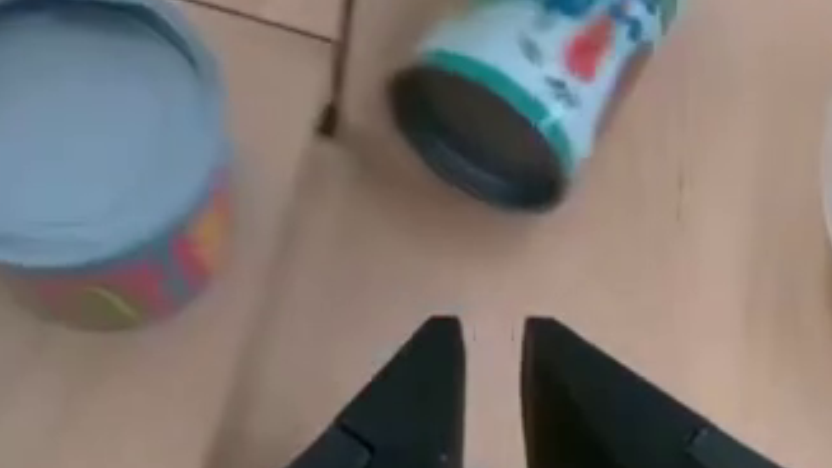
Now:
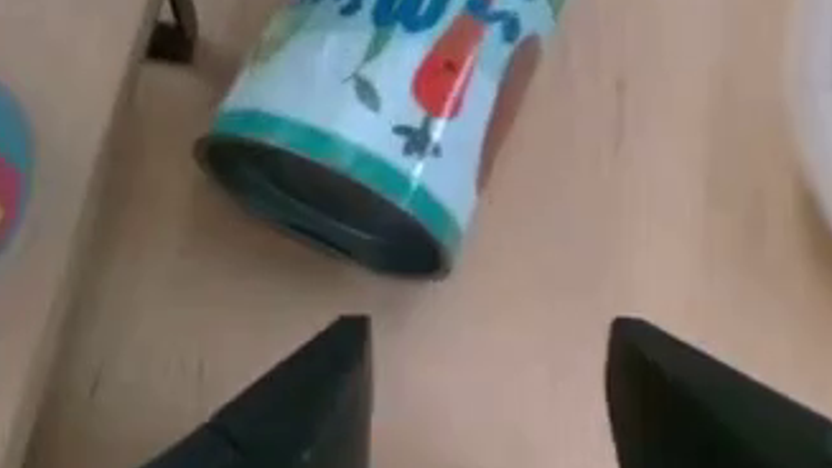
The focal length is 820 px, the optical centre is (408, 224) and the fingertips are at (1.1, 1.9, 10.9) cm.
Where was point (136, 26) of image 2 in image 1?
[315, 106]
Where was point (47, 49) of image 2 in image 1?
[254, 119]
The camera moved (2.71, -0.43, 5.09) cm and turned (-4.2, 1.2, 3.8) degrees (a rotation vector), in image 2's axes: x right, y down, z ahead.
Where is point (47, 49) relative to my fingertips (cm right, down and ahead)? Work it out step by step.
In image 1: (254, 119)
Lens distortion: small
Corrected for the turn = (254, 119) rotated by (4.2, -1.2, -3.8) degrees = (225, 68)
Shift in x = 225 − 47 = 178 px
Pixels from centre = 225 − 408 = -183 px
Depth = (focal length × move right − pixels from centre × move ahead) / shift = (820 × 2.71 − (-183) × 5.09) / 178 = (2222.2 − (-931.47)) / 178 = 3153.67 / 178 = 17.7 cm
Right of the camera = (x − centre x) × depth / focal length = (47 − 408) × 17.7 / 820 = -7.8 cm
Down from the camera = (y − centre y) × depth / focal length = (49 − 224) × 17.7 / 820 = -3.8 cm
Offset = (right, down, depth) − fingertips = (-7.8, -3.8, 17.7) − (1.1, 1.9, 10.9) = (-8.9, -5.7, 6.8) cm
Would closing now pinch that exact spot? no
